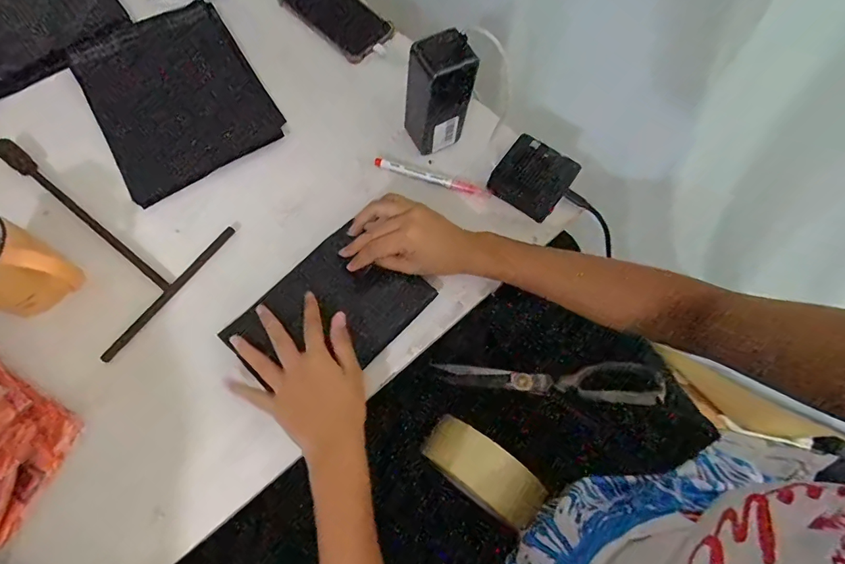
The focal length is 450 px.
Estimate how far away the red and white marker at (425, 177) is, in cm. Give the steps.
Edges: (373, 162), (489, 194)
True size across the line of sight ≈ 14.0 cm
Size in pixels = √((489 − 373)² + (194 − 162)²) = 120 px
Distance from the camera = focal length × true size / size in pixels = 450 × 14.0 / 120 = 52.5 cm
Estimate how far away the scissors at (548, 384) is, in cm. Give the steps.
Edges: (433, 367), (666, 386)
True size across the line of sight ≈ 26.1 cm
Size in pixels = √((666 − 433)² + (386 − 367)²) = 234 px
Distance from the camera = focal length × true size / size in pixels = 450 × 26.1 / 234 = 50.2 cm
